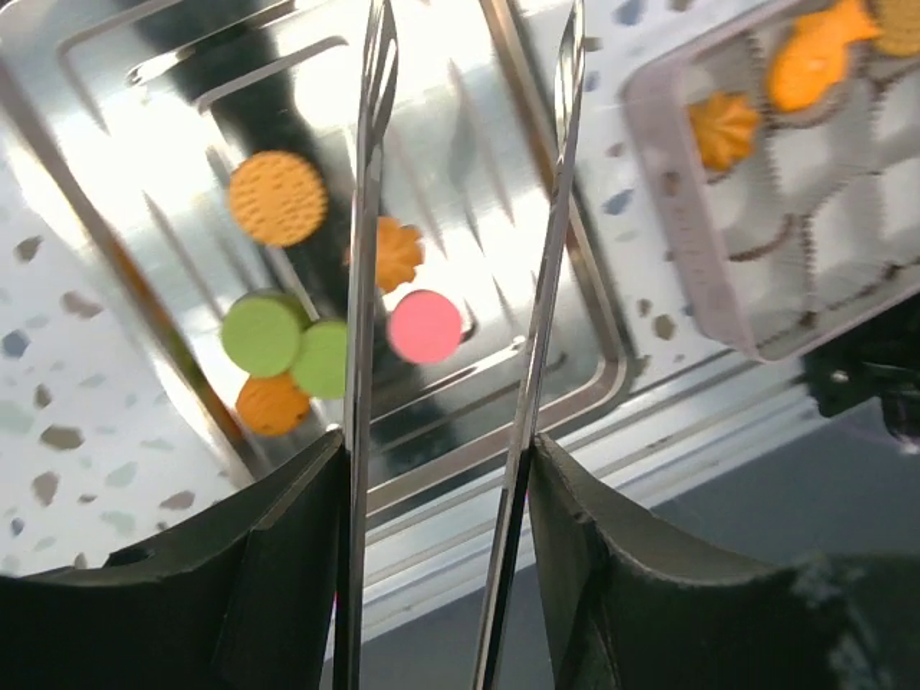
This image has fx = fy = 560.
Suppose the picture is reflected across a vertical line. Would the orange fish-shaped cookie at (x=812, y=63) then sit to the right or left of the round orange cookie at (x=273, y=406)? Format: JSON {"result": "left"}
Rotating the picture 90 degrees counterclockwise, which would sit farther right, the round orange cookie at (x=273, y=406) or the orange fish-shaped cookie at (x=812, y=63)? Format: JSON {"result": "the round orange cookie"}
A scan reads the image's pixels row by row starting from the bottom. Which does it reach first, the orange fish-shaped cookie at (x=812, y=63) or the round orange cookie at (x=273, y=406)? Format: JSON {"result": "the round orange cookie"}
Trimming a strip off just one side edge, which side, left or right, would you crop to cut out the round orange cookie at (x=273, y=406) but keep the orange fish-shaped cookie at (x=812, y=63)? Format: JSON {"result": "left"}
